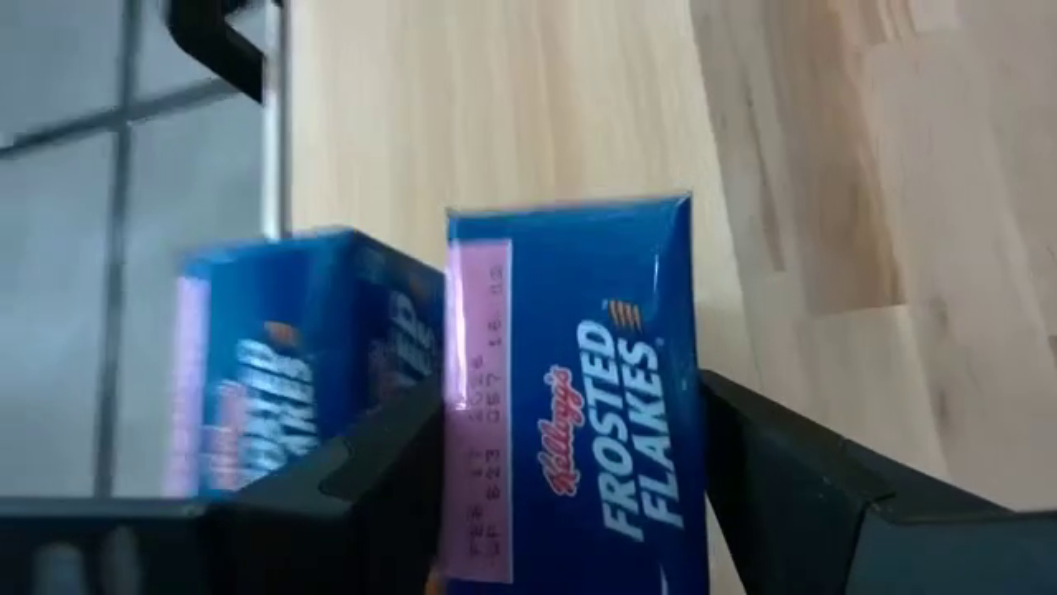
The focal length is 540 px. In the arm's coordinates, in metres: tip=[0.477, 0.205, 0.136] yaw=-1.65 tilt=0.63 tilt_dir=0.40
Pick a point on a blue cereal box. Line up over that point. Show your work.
Blue cereal box: pixel (573, 415)
Where the gripper would land: (581, 394)
Gap right in the picture ≈ 0.005 m
Gap up in the picture ≈ -0.005 m
Picture right, in the arm's axes = (cos(yaw), sin(yaw)) = (cos(-1.65), sin(-1.65)) = (-0.079, -0.997)
Picture up, in the arm's axes = (-sin(yaw), cos(yaw)) = (0.997, -0.079)
Move = gap right × picture right + gap up × picture up = 0.005 × (-0.079, -0.997) + (-0.005) × (0.997, -0.079) = (-0.005, -0.005) m
Target = tip + move = (0.477, 0.205) + (-0.005, -0.005) = (0.472, 0.200) m
Length of the move = √((-0.005)² + (-0.005)²) = 0.007 m
Already lined up (within 0.02 m)? 0.007 < 0.02, so yes
